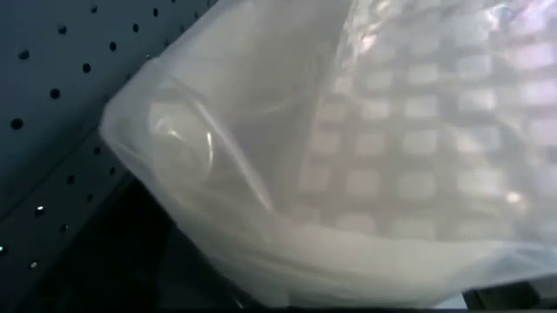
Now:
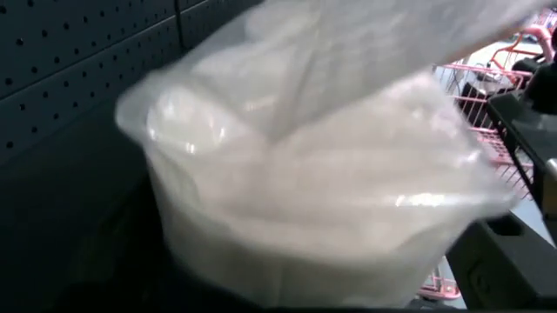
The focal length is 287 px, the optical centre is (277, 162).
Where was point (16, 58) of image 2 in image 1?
[133, 48]
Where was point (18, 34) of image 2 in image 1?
[134, 17]
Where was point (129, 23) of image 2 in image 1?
out of view
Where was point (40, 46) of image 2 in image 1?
[152, 28]
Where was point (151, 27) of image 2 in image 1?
out of view
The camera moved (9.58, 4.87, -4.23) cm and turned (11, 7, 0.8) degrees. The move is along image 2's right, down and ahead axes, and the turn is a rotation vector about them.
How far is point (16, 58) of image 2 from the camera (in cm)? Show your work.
Same point in image 1: (133, 48)
Lens distortion: small
Without the rotation = (133, 48) rotated by (-11, -7, -0.8) degrees = (95, 105)
Shift in x = 95 - 16 = 79 px
Pixels from centre = 95 - 277 = -182 px
Depth = (focal length * move right - pixels from centre * move ahead) / shift = (287 * 9.58 - (-182) * (-4.23)) / 79 = (2749.46 - 769.86) / 79 = 1979.6 / 79 = 25.1 cm
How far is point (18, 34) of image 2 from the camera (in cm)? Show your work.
Same point in image 1: (134, 17)
Lens distortion: small
Without the rotation = (134, 17) rotated by (-11, -7, -0.8) degrees = (99, 76)
Shift in x = 99 - 18 = 81 px
Pixels from centre = 99 - 277 = -178 px
Depth = (focal length * move right - pixels from centre * move ahead) / shift = (287 * 9.58 - (-178) * (-4.23)) / 81 = (2749.46 - 752.94) / 81 = 1996.52 / 81 = 24.6 cm
